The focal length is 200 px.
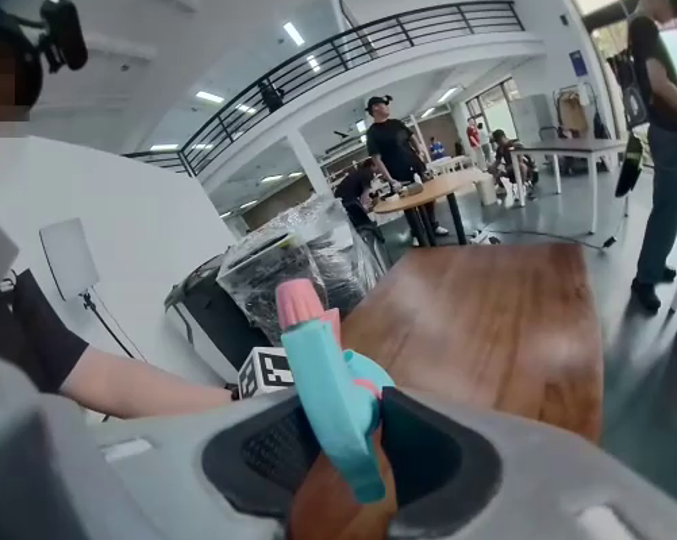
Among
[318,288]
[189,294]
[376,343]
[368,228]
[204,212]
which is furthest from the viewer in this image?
[204,212]

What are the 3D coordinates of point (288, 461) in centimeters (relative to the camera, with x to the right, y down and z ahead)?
(-2.3, 8.1, 6.6)

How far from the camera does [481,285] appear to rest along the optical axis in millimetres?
434

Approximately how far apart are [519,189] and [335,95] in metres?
3.045

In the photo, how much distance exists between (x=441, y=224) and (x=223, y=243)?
2.722 m

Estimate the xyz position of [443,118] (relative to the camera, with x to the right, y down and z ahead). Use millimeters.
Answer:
(2539, -3847, 4107)

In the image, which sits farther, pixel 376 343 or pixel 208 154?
pixel 208 154

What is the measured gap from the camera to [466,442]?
0.141 feet

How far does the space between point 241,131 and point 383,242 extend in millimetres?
3656

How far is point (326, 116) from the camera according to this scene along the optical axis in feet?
10.288

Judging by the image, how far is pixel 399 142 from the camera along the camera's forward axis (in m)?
1.850

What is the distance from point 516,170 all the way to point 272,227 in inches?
109.15

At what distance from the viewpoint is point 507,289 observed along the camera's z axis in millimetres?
379

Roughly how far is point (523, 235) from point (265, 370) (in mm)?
2429

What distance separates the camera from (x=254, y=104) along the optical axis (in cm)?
307.2

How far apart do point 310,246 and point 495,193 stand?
10.423ft

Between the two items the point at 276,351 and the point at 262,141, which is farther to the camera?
the point at 262,141

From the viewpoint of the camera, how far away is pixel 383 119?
1.857 meters

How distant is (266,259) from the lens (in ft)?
2.157

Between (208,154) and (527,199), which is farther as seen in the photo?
(208,154)

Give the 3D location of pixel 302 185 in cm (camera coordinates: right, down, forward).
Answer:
(-79.4, -181.6, 425.4)

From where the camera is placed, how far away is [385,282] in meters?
0.668

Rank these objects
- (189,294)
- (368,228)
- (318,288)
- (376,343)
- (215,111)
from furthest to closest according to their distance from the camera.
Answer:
1. (215,111)
2. (368,228)
3. (189,294)
4. (318,288)
5. (376,343)
